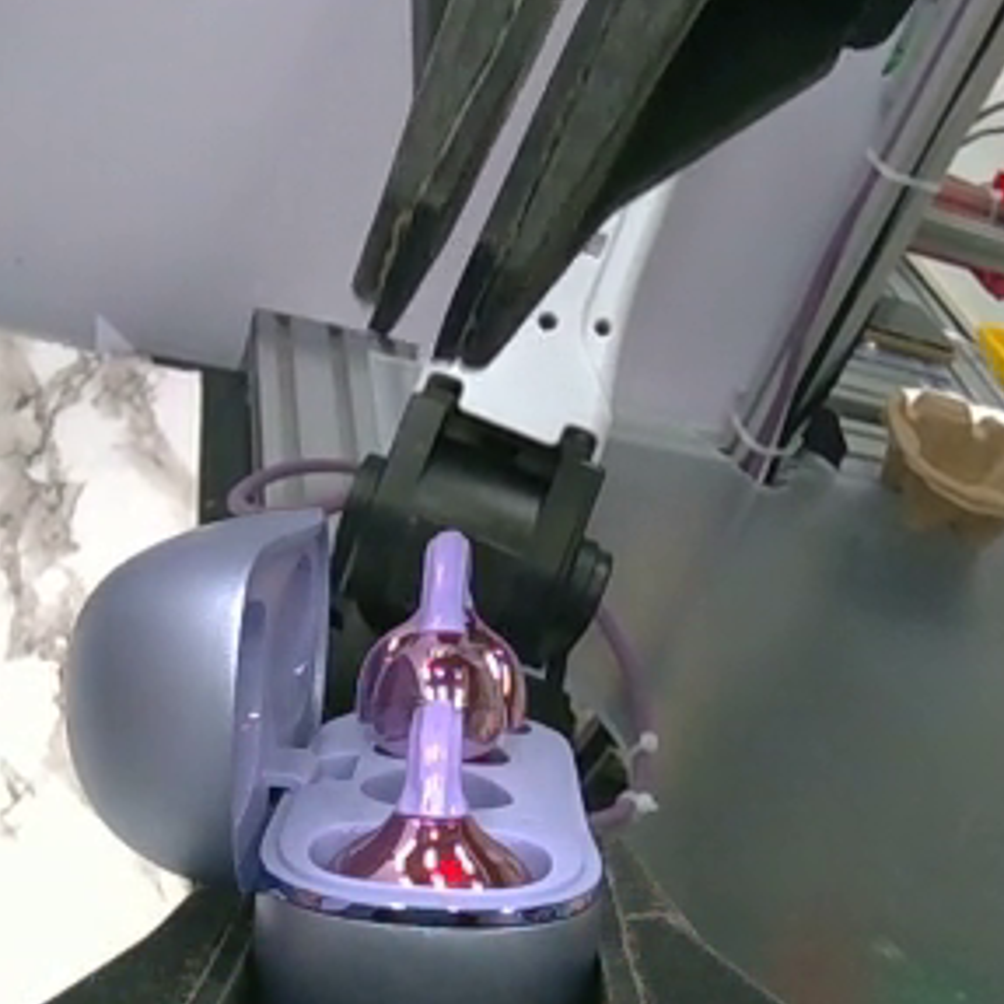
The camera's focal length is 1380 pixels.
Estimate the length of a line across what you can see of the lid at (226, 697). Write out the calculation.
True span ≈ 2.5 cm
Endpoints: (64, 697), (320, 697)
Apparent span = 320 - 64 = 256 px
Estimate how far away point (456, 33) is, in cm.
11.3
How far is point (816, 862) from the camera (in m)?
0.578
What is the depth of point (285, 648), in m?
0.130
